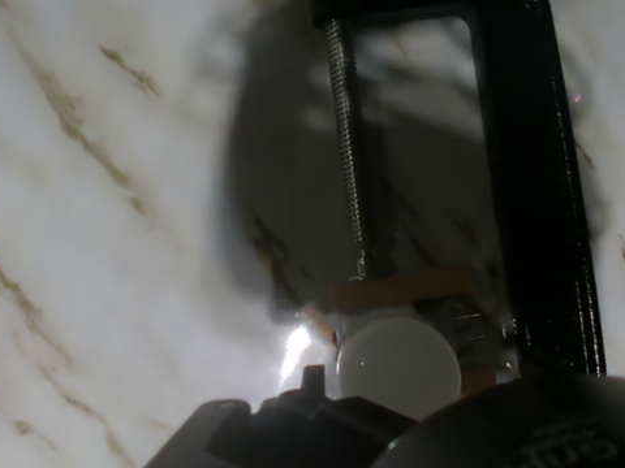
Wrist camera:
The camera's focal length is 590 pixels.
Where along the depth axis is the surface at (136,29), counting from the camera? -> approx. 34.9cm
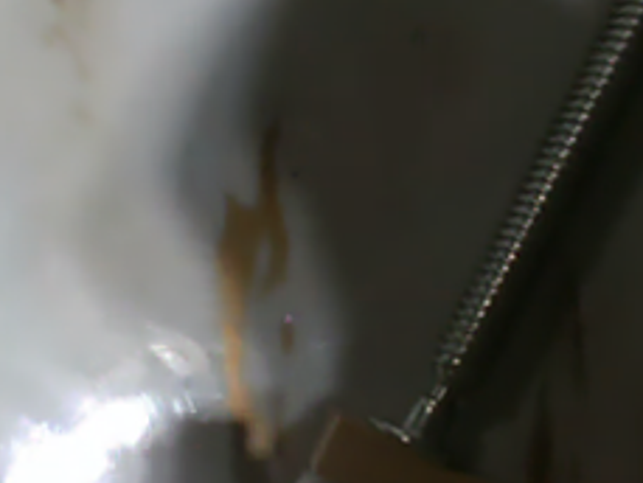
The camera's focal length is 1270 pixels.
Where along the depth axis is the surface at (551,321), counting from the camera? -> approx. 31.5cm
